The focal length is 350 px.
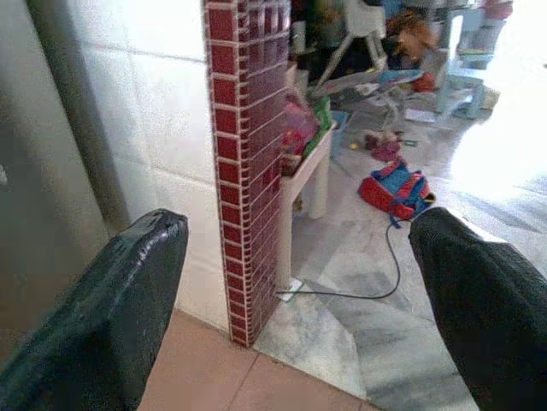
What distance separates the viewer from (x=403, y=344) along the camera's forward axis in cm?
88.8

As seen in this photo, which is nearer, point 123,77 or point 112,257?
point 112,257

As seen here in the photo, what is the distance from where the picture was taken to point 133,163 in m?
0.74

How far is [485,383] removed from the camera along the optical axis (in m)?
0.07

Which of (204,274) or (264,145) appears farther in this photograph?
(204,274)

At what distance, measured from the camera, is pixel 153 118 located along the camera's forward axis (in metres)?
0.65

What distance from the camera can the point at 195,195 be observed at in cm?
70.5

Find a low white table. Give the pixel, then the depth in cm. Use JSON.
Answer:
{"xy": [308, 163], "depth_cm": 92.9}

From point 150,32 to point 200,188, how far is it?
286 millimetres

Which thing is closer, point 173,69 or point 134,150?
point 173,69

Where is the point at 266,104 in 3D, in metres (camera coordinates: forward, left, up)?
(0.595, 0.012, 0.170)

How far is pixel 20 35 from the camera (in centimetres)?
53.1

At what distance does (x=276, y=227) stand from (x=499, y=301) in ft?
2.52

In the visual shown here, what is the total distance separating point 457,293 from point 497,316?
0.01 metres

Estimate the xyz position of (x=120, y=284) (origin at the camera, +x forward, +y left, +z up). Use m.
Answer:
(0.062, 0.028, -0.015)

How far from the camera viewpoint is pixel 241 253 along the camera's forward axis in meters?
0.72

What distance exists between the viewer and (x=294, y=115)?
0.86m

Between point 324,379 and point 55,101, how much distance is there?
2.666 feet
